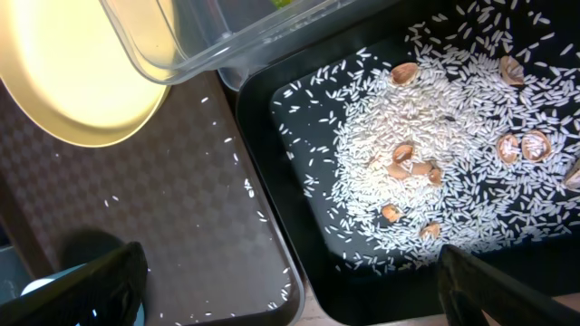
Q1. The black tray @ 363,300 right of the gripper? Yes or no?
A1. yes

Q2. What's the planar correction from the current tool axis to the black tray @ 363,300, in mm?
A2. right: 58 millimeters, down: 117 millimeters

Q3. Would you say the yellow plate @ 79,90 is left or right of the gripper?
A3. left

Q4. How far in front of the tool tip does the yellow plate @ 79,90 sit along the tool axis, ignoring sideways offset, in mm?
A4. about 190 millimeters

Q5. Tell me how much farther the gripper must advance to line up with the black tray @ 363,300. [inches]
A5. about 3.4 inches

